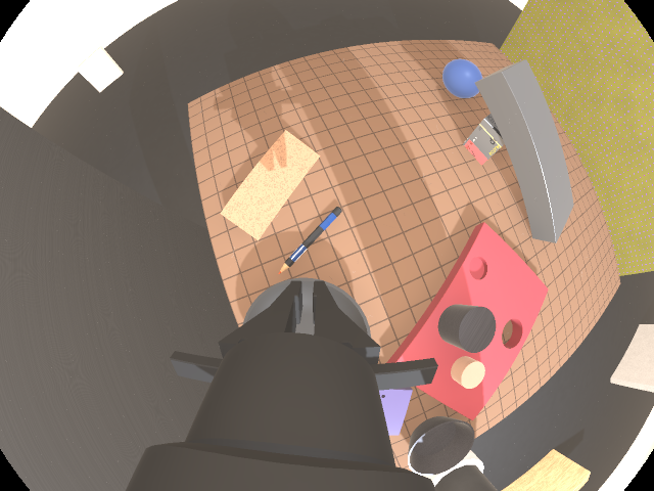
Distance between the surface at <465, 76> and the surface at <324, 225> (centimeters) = 30.1
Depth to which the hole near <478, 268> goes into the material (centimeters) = 0.7
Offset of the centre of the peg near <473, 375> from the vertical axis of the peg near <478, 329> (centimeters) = 5.5
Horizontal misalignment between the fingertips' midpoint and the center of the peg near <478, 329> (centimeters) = 15.3
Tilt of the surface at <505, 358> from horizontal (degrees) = 0
